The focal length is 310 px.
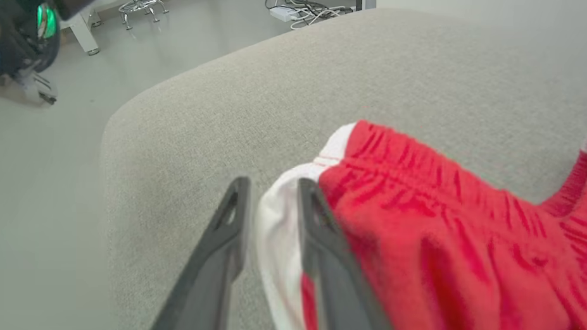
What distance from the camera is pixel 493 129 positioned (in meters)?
0.242

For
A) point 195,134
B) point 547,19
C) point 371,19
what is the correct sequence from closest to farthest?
1. point 195,134
2. point 371,19
3. point 547,19

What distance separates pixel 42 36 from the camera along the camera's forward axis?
0.365 ft

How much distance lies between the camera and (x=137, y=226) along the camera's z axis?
0.702ft

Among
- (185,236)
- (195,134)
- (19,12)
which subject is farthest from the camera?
(195,134)

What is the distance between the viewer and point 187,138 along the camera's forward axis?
274 millimetres

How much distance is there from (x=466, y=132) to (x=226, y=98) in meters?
0.217

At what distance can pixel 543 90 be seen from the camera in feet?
0.939

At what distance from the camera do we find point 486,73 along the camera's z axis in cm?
31.6

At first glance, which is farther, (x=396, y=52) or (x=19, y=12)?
(x=396, y=52)

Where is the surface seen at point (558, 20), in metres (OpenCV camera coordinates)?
(0.463, -0.253, 0.553)

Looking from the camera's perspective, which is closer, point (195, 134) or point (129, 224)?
point (129, 224)

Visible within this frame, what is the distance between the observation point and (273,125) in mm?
273

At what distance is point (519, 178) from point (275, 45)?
0.317m

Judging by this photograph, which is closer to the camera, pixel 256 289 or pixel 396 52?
pixel 256 289

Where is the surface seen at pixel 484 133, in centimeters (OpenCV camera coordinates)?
(14.3, -2.4, 23.9)

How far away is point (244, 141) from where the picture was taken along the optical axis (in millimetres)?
260

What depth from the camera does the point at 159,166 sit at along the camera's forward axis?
252 mm

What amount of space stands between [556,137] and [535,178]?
0.186 ft

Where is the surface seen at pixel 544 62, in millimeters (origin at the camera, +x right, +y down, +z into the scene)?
(262, -108, 333)

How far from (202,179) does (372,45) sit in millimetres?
281

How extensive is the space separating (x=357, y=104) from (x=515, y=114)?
12.5cm

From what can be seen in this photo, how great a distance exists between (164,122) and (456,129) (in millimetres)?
255
